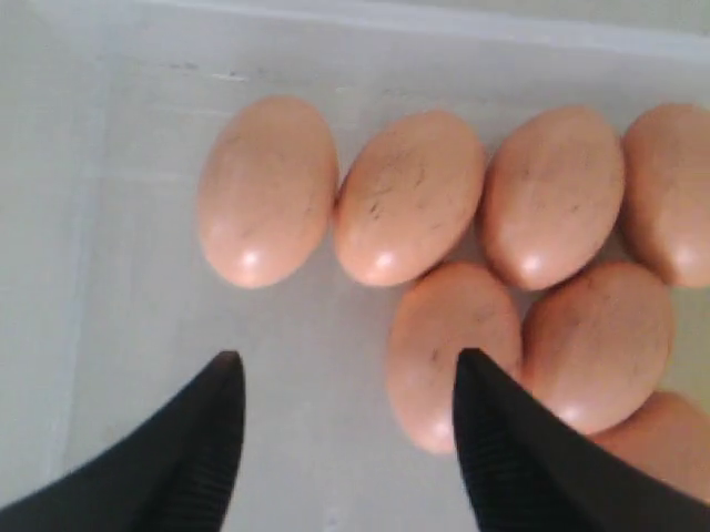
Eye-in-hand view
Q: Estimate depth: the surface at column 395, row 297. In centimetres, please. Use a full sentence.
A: The camera sees the surface at column 395, row 297 at a depth of 20.9 cm.
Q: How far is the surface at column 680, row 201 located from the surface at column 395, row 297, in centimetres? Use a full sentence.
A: The distance from the surface at column 680, row 201 to the surface at column 395, row 297 is 9.9 cm.
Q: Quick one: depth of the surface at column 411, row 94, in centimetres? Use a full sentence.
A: Relative to the camera, the surface at column 411, row 94 sits at a depth of 21.1 cm.
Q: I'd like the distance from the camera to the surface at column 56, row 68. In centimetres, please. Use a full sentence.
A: Looking through the camera, the surface at column 56, row 68 is about 20.5 cm away.
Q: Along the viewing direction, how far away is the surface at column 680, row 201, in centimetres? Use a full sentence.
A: Relative to the camera, the surface at column 680, row 201 sits at a depth of 17.0 cm.
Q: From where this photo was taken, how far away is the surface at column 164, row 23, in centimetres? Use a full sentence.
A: Measured from the camera, the surface at column 164, row 23 is 20.7 cm away.
